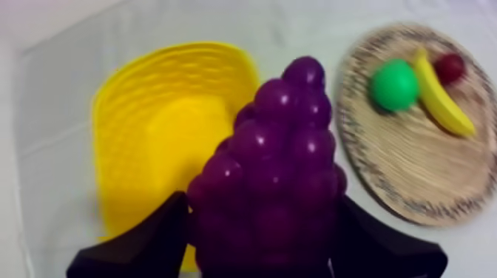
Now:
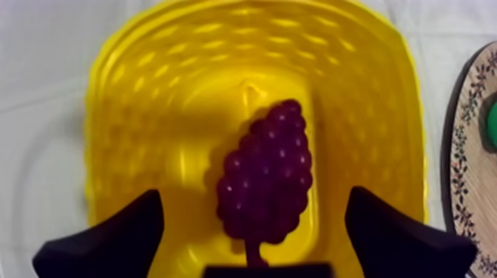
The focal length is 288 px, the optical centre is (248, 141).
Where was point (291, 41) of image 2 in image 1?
[200, 75]
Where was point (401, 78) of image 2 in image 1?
[252, 76]
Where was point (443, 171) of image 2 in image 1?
[341, 138]
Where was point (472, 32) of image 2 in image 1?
[355, 32]
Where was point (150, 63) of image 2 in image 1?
[123, 101]
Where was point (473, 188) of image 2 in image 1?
[373, 145]
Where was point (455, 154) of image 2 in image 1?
[348, 123]
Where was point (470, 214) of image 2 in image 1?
[376, 166]
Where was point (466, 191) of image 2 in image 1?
[365, 148]
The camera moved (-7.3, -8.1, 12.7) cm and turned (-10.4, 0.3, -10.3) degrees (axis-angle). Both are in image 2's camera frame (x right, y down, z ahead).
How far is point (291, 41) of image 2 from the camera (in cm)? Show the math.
Same point in image 1: (200, 75)
Lens distortion: too large to triangulate
Depth ≈ 20.7 cm
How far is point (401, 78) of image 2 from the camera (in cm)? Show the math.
Same point in image 1: (252, 76)
Lens distortion: too large to triangulate
Depth ≈ 15.1 cm
